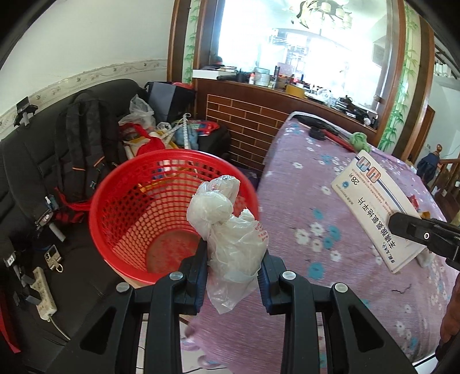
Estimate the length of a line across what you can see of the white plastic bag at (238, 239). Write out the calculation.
True size ≈ 3.5 cm
Edge pixels: (208, 248), (266, 232)
Apparent size = √((266 - 208)² + (248 - 232)²) = 60 px
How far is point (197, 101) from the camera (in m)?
1.100
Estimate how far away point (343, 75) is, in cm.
70.7
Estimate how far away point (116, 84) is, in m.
0.735
